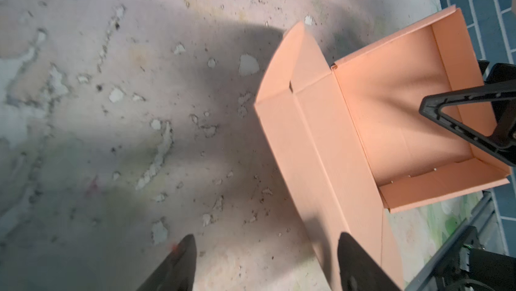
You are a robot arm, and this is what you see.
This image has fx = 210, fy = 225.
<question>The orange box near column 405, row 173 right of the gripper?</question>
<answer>yes</answer>
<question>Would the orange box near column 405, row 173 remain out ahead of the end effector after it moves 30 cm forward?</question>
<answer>no</answer>
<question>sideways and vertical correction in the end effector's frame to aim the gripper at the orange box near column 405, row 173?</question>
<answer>16.4 cm to the right, 6.7 cm down</answer>
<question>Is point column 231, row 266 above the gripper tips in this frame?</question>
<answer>no</answer>
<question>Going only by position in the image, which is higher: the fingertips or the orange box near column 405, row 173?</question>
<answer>the orange box near column 405, row 173</answer>
